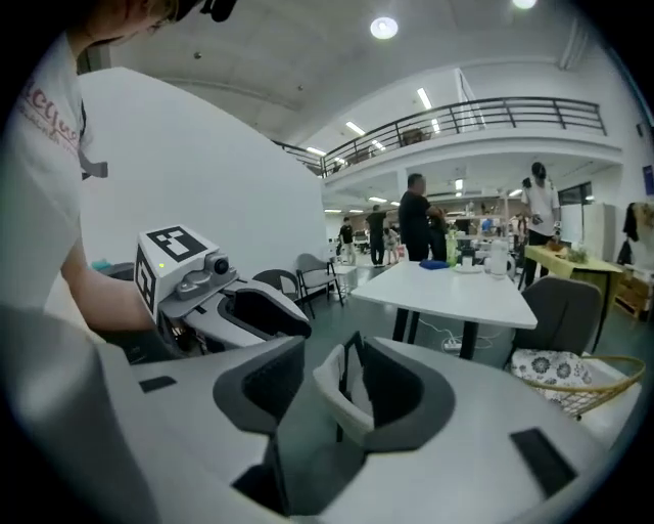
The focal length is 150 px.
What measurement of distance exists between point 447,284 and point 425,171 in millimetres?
3889

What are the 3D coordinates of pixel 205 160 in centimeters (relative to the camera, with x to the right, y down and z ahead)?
(-128.5, -105.3, 117.4)

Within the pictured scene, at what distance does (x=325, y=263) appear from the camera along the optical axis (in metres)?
2.224

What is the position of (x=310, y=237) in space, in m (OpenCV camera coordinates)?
(-0.299, -0.364, 2.365)

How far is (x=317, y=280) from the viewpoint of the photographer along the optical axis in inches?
78.10

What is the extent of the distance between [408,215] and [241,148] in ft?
7.037

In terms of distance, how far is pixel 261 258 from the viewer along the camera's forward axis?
1.742 m

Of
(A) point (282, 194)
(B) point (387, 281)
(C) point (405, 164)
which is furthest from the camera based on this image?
(C) point (405, 164)

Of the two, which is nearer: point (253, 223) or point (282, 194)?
point (253, 223)

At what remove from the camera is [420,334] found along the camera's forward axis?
1.356m

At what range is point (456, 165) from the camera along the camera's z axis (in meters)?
2.569

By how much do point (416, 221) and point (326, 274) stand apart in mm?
1369

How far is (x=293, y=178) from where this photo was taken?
6.911ft

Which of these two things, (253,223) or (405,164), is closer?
(253,223)

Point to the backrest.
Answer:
(340, 397)

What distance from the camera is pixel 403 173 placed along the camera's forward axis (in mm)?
2966

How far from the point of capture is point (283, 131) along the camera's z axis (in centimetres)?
484.4

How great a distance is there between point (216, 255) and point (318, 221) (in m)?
2.445
